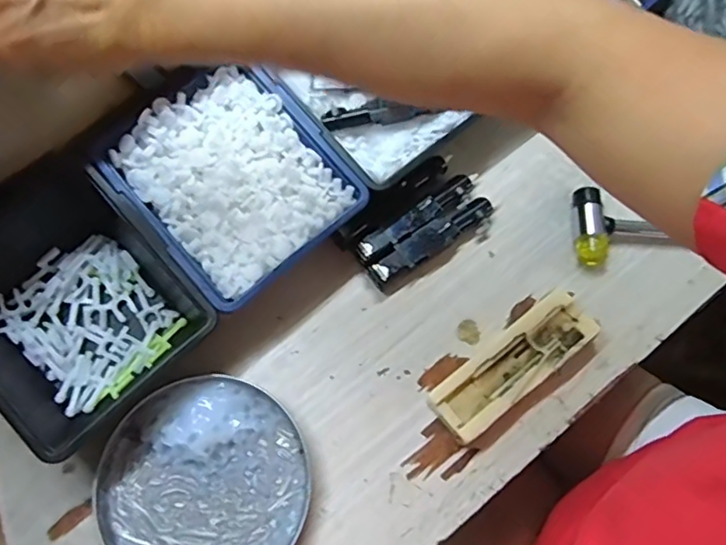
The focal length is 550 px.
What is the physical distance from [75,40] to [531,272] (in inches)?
14.50

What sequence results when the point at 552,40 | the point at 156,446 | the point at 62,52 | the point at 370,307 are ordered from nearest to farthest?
the point at 552,40
the point at 62,52
the point at 156,446
the point at 370,307

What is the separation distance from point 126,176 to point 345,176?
163mm

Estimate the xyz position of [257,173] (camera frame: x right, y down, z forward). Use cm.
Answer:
(-8.2, -7.6, 42.2)

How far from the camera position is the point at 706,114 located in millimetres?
217

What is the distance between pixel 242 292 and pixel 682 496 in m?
0.283

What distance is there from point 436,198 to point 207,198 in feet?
0.630

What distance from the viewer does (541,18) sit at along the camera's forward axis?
0.238m

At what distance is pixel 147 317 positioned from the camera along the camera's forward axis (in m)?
0.428

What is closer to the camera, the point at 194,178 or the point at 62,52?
the point at 62,52

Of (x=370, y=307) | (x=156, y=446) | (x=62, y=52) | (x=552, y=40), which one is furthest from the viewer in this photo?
(x=370, y=307)

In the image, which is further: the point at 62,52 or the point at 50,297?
the point at 50,297

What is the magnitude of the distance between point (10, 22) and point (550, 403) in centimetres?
41.8

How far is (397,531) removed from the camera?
39.1 cm

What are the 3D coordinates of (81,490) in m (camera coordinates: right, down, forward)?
(-0.203, 0.157, 0.388)

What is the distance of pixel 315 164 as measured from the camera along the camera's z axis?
0.426 metres

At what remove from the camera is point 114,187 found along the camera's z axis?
15.39 inches

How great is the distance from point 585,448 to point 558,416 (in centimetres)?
15.9

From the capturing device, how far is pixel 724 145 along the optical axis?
0.215 m

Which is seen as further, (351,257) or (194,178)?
(351,257)

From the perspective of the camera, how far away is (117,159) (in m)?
0.400

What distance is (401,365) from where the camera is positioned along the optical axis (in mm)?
436

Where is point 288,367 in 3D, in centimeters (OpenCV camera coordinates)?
(-5.8, 7.3, 42.7)
